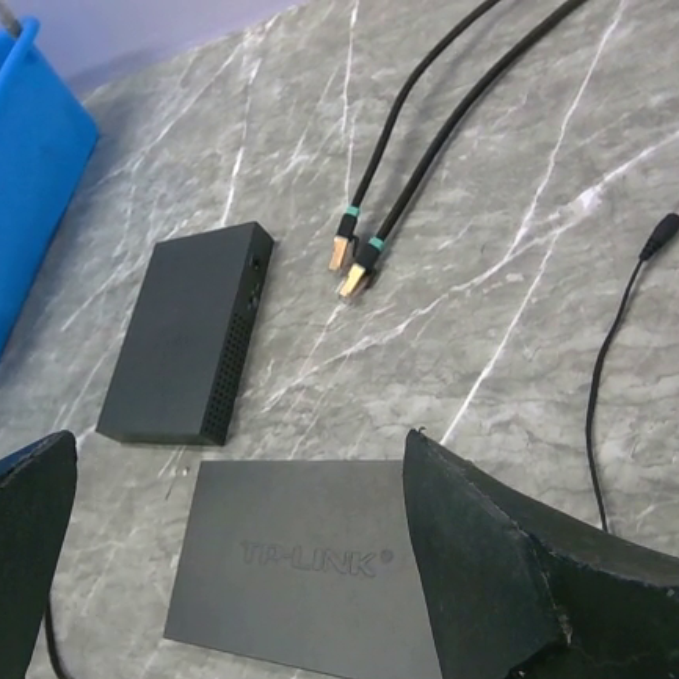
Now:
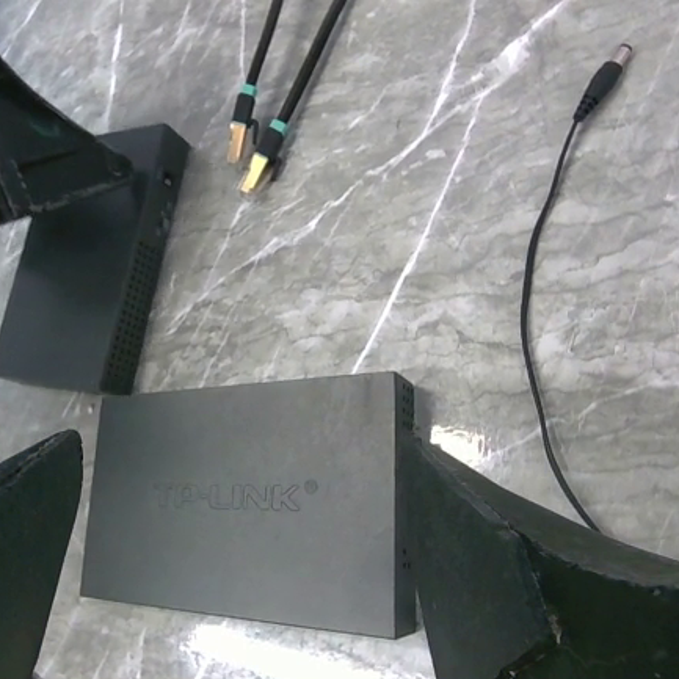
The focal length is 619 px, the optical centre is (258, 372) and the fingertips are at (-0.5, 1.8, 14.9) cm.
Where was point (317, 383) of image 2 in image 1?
[396, 464]
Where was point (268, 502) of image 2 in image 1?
[347, 567]
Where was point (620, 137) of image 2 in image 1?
out of view
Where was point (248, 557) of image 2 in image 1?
[323, 614]
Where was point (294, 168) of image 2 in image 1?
[387, 279]
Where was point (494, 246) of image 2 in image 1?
[564, 360]
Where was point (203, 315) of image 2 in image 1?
[295, 398]
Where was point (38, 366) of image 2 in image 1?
[140, 418]
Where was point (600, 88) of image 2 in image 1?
[663, 234]
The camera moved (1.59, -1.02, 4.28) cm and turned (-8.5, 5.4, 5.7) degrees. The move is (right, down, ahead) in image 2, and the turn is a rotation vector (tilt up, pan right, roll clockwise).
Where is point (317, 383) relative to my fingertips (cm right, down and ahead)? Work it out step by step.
Same point in image 1: (396, 464)
Lens distortion: small
Without the rotation = (396, 464) rotated by (8.5, -5.4, -5.7) degrees = (339, 360)
Disparity in y = 360 - 383 = -23 px
Pixels from centre = 360 - 372 = -12 px
Depth = (focal length * move down - pixels from centre * move ahead) / disparity = (619 * (-1.02) - (-12) * 4.28) / (-23) = (-631.38 - (-51.36)) / (-23) = -580.02 / (-23) = 25.2 cm
Right of the camera = (x - centre x) * depth / focal length = (317 - 258) * 25.2 / 619 = 2.4 cm
Down from the camera = (y - centre y) * depth / focal length = (383 - 372) * 25.2 / 619 = 0.4 cm
From the fingertips = (right, down, depth) - fingertips = (2.4, 0.4, 25.2) - (-0.5, 1.8, 14.9) = (2.9, -1.4, 10.3) cm
Between the fingers? no
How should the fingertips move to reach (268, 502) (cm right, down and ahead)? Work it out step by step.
Same point in image 1: (347, 567)
Lens distortion: small
Without the rotation = (347, 567) rotated by (8.5, -5.4, -5.7) degrees = (300, 462)
Disparity in y = 462 - 502 = -40 px
Pixels from centre = 462 - 372 = 90 px
Depth = (focal length * move down - pixels from centre * move ahead) / disparity = (619 * (-1.02) - 90 * 4.28) / (-40) = (-631.38 - 385.2) / (-40) = -1016.58 / (-40) = 25.4 cm
Right of the camera = (x - centre x) * depth / focal length = (268 - 258) * 25.4 / 619 = 0.4 cm
Down from the camera = (y - centre y) * depth / focal length = (502 - 372) * 25.4 / 619 = 5.3 cm
From the fingertips = (right, down, depth) - fingertips = (0.4, 5.3, 25.4) - (-0.5, 1.8, 14.9) = (0.9, 3.5, 10.5) cm
Between the fingers? no
